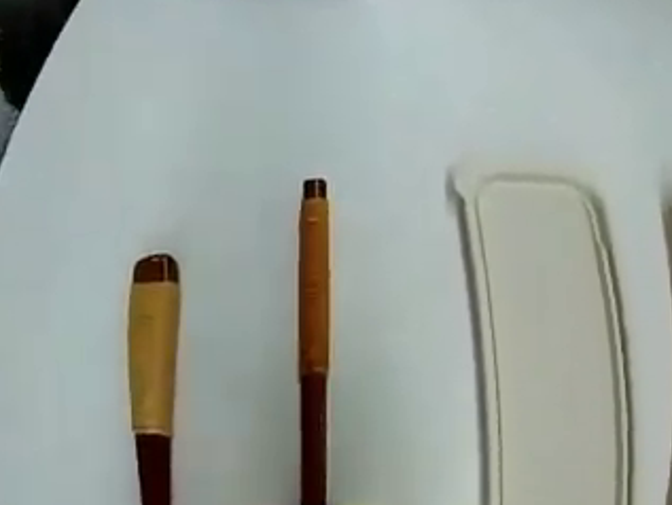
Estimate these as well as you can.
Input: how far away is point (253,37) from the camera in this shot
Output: 17.3 centimeters.
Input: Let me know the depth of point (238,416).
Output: 12.1 centimeters.
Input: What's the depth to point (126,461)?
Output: 11.5 centimeters.
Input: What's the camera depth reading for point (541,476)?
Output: 11.5 centimeters.
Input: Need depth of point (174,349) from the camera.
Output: 12.6 centimeters.
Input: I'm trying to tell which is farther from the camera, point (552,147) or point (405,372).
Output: Point (552,147).
